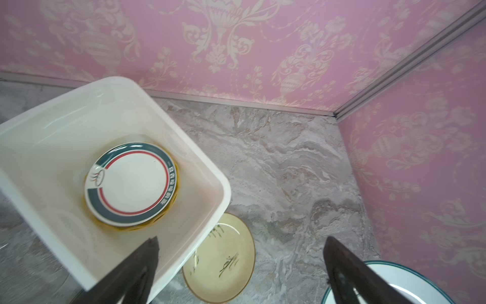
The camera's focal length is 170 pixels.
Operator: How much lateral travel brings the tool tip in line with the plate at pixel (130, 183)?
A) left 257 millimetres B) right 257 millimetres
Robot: A
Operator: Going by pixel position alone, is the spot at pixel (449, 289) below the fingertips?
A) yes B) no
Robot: A
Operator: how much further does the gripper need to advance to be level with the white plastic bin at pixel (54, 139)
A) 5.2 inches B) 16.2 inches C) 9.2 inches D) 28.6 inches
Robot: C
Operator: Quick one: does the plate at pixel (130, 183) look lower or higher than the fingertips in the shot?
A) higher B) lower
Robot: A
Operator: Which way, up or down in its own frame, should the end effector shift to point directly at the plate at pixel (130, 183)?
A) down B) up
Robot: A
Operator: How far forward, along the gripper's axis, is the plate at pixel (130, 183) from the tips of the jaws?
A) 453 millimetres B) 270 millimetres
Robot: B
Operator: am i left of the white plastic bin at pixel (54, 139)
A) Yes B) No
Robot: B
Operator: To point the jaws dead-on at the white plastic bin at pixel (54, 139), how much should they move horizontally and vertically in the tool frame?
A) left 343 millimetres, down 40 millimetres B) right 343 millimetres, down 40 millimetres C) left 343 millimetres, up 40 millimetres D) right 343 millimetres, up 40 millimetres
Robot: A
